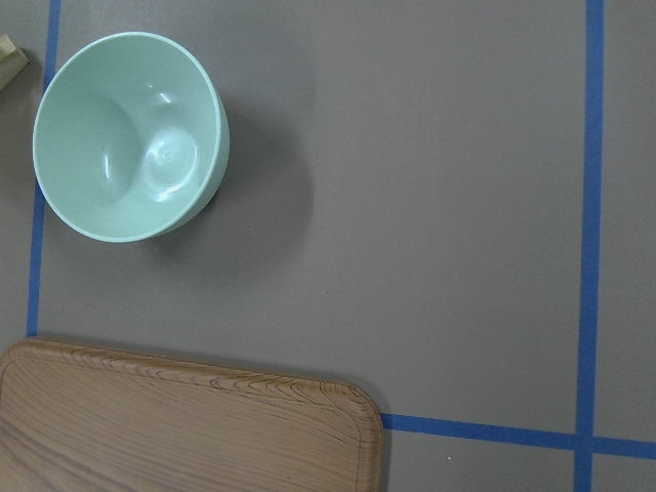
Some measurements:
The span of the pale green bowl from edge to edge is 13 centimeters.
